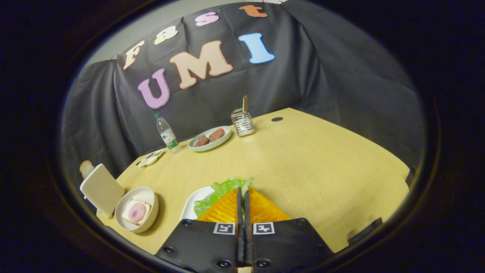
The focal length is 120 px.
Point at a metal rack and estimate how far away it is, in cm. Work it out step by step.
Position in the image: (243, 122)
Edge pixels: (231, 119), (249, 114)
Apparent span = sqrt((249 - 231)^2 + (119 - 114)^2) = 19 px
True span: about 8.0 cm
Distance = focal length * true span / apparent span = 120 * 8.0 / 19 = 50.5 cm
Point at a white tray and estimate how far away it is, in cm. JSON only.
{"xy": [190, 203], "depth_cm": 21.9}
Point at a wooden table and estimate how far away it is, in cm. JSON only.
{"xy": [303, 159], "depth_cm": 26.8}
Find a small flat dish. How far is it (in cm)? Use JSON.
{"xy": [150, 158], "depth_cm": 56.8}
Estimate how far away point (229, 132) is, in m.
0.53
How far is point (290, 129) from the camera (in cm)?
44.9
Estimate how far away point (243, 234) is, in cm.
6.2
